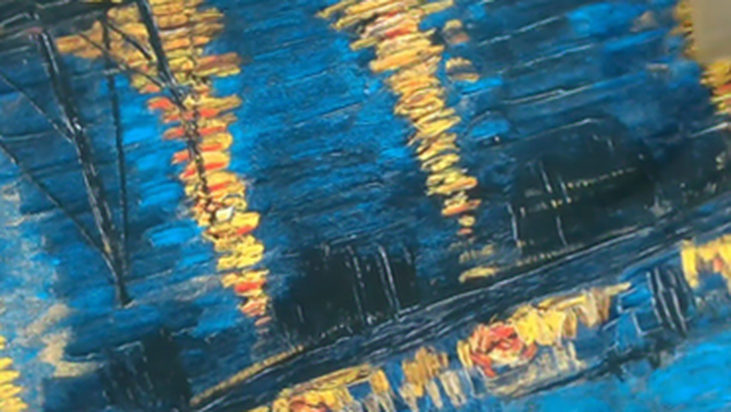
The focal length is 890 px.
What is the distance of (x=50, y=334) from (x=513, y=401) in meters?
0.235

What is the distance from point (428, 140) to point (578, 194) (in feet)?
0.260

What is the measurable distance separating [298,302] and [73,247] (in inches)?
4.58

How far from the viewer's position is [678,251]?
0.448m

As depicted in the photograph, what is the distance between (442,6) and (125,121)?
16.9cm

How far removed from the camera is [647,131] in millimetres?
447

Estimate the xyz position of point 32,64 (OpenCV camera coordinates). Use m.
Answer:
(-0.166, -0.071, 0.442)

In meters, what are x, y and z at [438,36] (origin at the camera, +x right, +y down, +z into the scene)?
(0.036, -0.085, 0.445)

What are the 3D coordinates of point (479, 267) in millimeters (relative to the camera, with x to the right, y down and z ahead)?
(57, 31, 447)

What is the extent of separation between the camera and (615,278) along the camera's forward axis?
1.469ft

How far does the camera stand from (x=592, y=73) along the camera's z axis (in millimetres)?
446

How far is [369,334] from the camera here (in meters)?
0.447

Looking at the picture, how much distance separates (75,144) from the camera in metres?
0.443

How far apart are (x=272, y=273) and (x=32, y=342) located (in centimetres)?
12.6

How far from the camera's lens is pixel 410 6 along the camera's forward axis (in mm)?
445

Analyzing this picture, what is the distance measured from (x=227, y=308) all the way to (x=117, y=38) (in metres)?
0.146

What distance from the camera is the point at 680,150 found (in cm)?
44.6

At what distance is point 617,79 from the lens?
1.465 ft
